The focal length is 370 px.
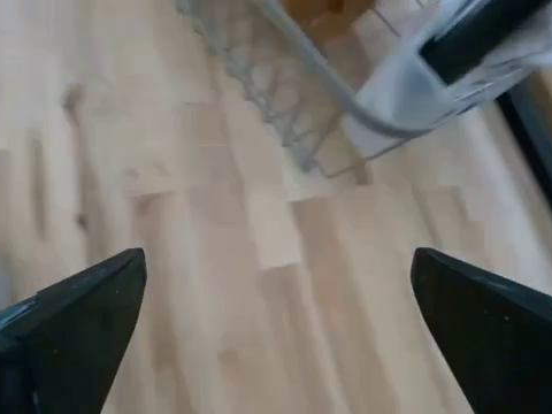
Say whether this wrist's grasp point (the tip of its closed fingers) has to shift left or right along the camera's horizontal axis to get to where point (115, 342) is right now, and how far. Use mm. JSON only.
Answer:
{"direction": "left", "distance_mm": 39}

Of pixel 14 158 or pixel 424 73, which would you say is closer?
pixel 424 73

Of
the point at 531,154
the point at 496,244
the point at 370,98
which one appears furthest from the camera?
the point at 531,154

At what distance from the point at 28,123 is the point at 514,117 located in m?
0.50

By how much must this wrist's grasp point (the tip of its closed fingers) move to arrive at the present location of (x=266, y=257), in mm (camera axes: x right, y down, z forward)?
(-10, 23, 202)

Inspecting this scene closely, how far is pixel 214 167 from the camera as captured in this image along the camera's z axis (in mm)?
323

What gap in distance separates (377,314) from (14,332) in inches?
12.00

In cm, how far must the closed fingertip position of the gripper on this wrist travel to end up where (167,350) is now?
20.0

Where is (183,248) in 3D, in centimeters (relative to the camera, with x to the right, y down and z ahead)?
(-7.5, 3.4, 29.4)

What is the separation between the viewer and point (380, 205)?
35.8 centimetres

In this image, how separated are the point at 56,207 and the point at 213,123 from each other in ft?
0.49

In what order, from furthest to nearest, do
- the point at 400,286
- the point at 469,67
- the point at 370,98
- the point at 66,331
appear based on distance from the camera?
the point at 400,286, the point at 370,98, the point at 469,67, the point at 66,331

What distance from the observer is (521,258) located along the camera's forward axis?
0.39 meters

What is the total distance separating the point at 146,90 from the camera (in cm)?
32.7

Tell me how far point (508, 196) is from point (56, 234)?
433mm

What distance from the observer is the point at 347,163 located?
14.31 inches

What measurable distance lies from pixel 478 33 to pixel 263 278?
22.1 centimetres

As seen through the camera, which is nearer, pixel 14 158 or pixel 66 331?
pixel 66 331

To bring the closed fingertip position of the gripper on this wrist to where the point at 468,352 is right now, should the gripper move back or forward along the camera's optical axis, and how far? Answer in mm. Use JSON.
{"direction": "back", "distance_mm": 20}

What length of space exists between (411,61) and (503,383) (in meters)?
0.21

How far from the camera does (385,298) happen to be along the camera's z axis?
33.1cm

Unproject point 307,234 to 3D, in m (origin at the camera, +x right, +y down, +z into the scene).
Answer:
(0.027, 0.024, 0.328)

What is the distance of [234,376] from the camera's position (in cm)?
27.7

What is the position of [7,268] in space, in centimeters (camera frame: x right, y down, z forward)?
(-19.6, 4.5, 25.4)

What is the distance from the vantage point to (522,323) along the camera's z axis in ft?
0.24

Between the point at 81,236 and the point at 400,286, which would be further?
the point at 400,286

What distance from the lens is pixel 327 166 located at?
35.6 cm
